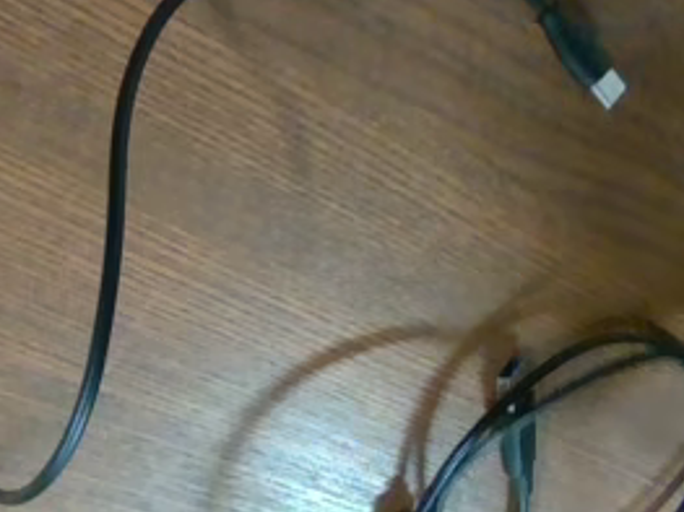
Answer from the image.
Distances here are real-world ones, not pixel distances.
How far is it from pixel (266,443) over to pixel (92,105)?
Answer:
109 mm
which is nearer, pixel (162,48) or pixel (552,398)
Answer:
Pixel (162,48)
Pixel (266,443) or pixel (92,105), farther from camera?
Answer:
Pixel (266,443)
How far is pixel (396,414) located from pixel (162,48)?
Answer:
126 mm
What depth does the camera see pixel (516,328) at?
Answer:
254 mm
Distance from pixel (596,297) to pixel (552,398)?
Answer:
36 mm
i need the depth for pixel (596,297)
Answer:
258 mm
